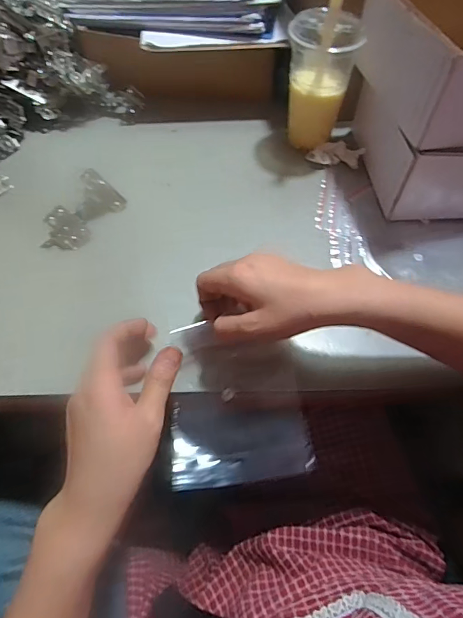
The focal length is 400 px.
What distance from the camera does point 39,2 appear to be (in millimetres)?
510

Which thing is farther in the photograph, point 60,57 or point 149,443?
point 60,57

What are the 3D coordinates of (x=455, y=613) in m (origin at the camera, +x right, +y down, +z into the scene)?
(0.145, 0.194, 0.273)

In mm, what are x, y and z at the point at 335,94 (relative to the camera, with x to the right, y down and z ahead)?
(134, -278, 486)

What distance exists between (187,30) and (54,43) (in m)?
0.188

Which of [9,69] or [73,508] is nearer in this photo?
[73,508]

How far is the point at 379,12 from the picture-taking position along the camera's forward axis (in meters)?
0.417

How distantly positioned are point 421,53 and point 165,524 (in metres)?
0.609

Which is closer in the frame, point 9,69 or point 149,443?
point 149,443

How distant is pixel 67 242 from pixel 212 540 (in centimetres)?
40.0

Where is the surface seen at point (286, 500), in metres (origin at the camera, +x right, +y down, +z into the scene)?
(0.068, 0.226, 0.503)

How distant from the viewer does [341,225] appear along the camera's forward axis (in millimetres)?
489

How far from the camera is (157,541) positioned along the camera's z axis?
1.727 ft

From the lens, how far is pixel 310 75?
48.3 cm

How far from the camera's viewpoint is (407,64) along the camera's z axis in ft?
1.298

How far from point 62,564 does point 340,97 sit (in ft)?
1.790

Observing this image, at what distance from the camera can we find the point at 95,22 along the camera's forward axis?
0.544 meters

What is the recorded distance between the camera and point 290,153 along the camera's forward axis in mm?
556

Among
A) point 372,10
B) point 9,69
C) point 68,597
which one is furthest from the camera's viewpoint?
point 9,69

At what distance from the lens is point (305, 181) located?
528 mm

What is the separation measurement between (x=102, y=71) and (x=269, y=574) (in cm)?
67.9

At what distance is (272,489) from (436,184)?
415 millimetres

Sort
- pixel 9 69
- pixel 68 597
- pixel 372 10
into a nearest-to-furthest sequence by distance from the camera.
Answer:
pixel 68 597 → pixel 372 10 → pixel 9 69
